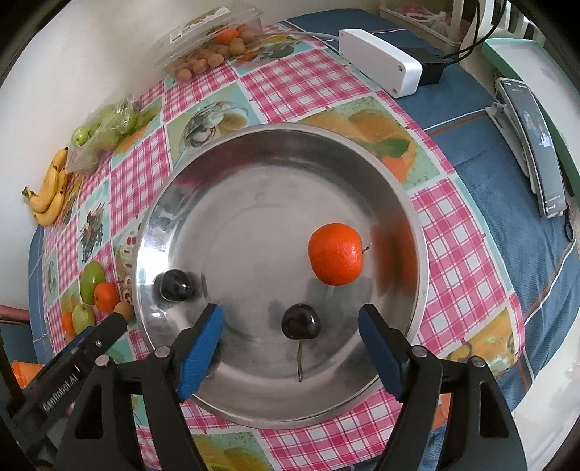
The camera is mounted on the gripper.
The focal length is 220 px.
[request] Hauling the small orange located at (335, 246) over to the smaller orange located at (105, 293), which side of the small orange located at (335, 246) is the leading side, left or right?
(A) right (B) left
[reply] (B) left
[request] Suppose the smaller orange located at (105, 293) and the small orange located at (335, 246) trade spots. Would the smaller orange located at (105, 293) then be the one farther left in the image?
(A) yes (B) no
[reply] (B) no
